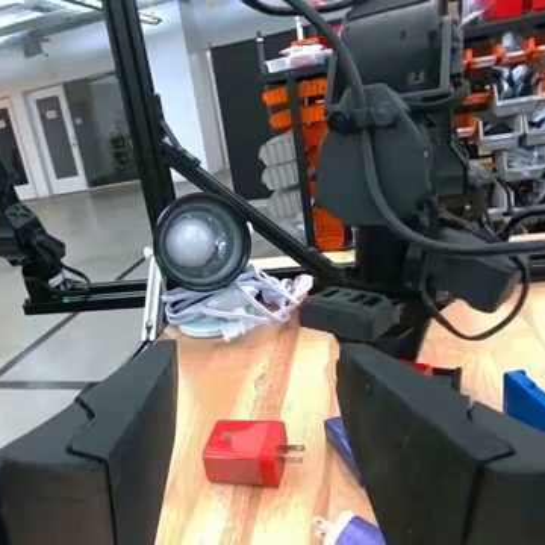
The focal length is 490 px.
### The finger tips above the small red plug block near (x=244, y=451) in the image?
Yep

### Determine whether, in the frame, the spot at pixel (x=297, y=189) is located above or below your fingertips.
Above

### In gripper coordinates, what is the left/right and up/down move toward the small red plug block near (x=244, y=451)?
Right by 1.6 cm, down by 19.3 cm

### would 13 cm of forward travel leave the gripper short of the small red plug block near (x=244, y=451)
Yep

